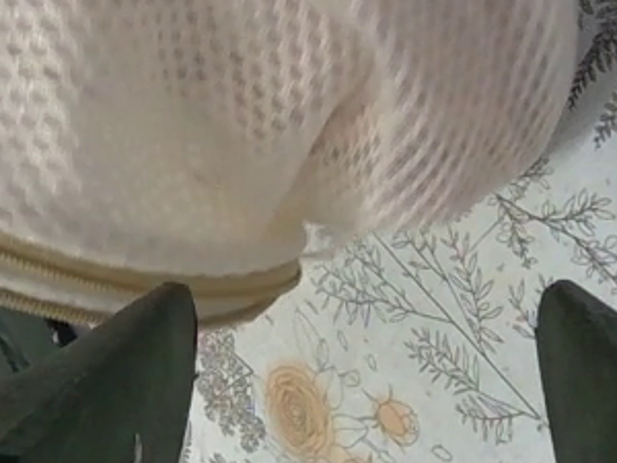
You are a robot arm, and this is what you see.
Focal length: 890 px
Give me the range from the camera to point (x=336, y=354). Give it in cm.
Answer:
33.1 cm
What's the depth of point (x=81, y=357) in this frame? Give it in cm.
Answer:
11.1 cm
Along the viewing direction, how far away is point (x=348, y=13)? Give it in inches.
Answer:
6.5 in
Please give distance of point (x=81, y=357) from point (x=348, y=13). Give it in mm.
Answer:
86 mm
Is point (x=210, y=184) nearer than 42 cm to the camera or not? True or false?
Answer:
true
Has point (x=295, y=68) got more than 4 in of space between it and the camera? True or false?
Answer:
true
